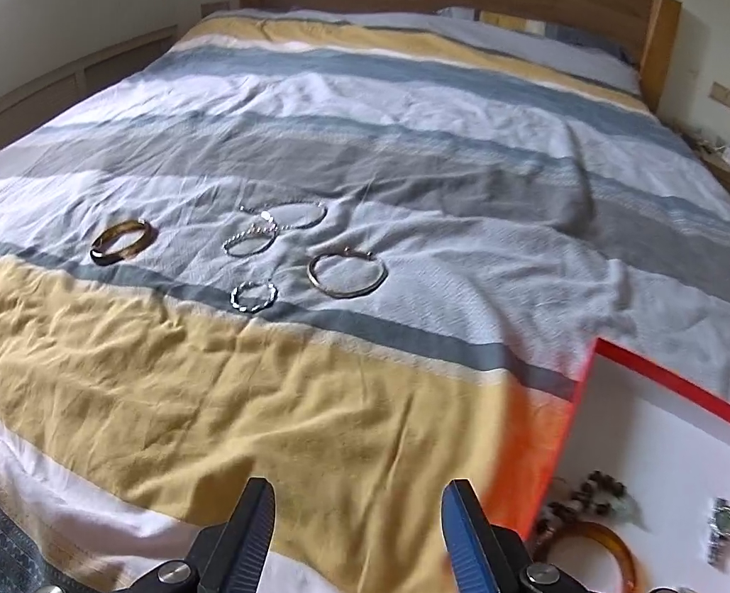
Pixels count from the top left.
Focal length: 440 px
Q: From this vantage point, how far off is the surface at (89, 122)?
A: 81.9 cm
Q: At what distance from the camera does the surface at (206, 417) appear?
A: 27.9 cm
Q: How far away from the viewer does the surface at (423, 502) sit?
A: 23.8 cm
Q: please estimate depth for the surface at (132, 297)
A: 36.0 cm
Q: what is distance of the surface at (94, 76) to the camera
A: 152.5 cm
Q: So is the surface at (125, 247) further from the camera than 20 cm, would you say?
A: Yes
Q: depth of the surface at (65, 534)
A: 18.8 cm
